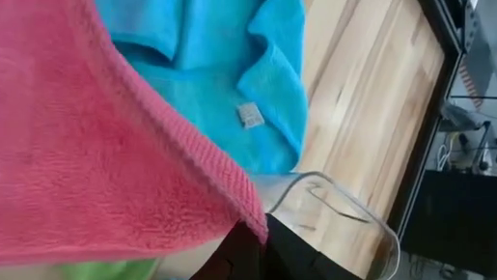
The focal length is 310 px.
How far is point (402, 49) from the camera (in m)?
0.436
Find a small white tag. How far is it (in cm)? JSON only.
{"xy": [250, 116], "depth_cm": 27.3}
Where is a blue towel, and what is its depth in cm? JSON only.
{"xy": [211, 47], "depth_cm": 25.6}
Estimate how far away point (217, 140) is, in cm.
26.8
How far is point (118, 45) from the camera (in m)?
0.190
